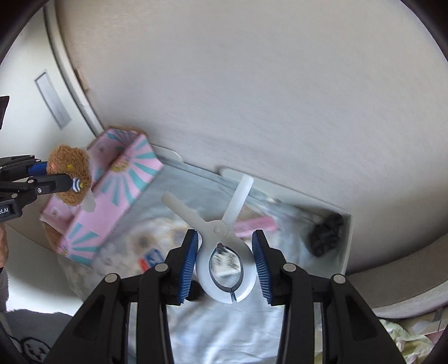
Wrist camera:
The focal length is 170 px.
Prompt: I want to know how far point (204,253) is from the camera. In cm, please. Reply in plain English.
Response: The camera's distance to point (204,253) comes out to 11 centimeters.

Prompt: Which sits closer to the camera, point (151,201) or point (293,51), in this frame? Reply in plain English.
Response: From the camera's viewpoint, the closer of point (151,201) and point (293,51) is point (293,51).

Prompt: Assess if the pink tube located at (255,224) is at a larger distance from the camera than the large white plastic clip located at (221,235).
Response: Yes

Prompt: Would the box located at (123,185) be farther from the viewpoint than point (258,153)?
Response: Yes

